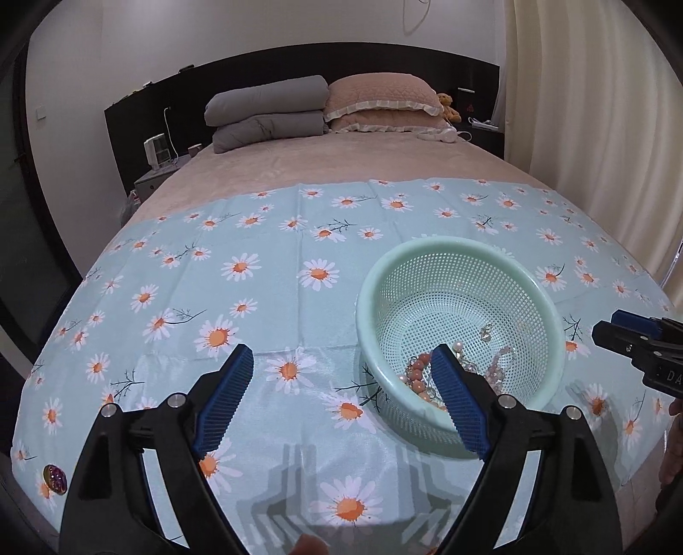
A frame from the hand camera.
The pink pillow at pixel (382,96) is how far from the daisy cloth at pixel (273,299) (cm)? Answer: 129.5
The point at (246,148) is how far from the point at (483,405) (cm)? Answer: 135.7
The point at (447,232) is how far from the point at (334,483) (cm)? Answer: 41.4
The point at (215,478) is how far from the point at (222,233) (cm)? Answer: 43.1
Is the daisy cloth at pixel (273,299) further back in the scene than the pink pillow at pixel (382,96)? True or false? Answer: false
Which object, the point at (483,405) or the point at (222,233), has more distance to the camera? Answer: point at (222,233)
